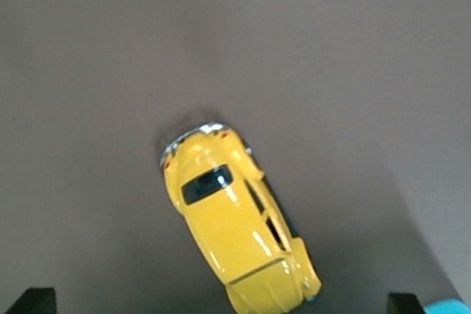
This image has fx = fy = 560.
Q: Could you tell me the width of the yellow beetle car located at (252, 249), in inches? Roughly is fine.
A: 2 in.
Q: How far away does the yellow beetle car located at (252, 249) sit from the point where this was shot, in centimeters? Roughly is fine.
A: 28 cm.
